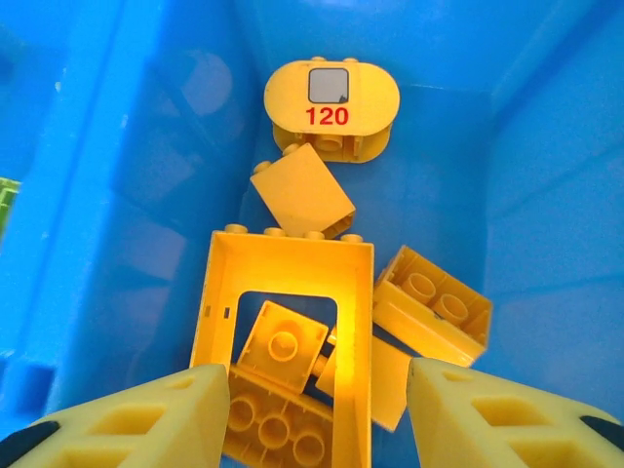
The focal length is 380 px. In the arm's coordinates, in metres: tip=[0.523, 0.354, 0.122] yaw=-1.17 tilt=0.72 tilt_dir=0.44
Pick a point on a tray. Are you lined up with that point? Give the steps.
Tray: at (546, 97)
Going straight down, the gripper lands at: (323, 363)
Gap right in the image: about 0.093 m
Gap up in the image: about 0.102 m
Image right, in the arm's axes = (cos(yaw), sin(yaw)) = (cos(-1.17), sin(-1.17)) = (0.390, -0.921)
Image up, in the arm's axes = (-sin(yaw), cos(yaw)) = (0.921, 0.390)
Move = gap right * image right + gap up * image up = 0.093 * (0.390, -0.921) + 0.102 * (0.921, 0.390) = (0.130, -0.046) m
Goal = tip + move = (0.523, 0.354) + (0.130, -0.046) = (0.653, 0.308) m
Length of the move = sqrt(0.130^2 + (-0.046)^2) = 0.138 m
Lined up (within 0.02 m)? 0.138 >= 0.02, so no
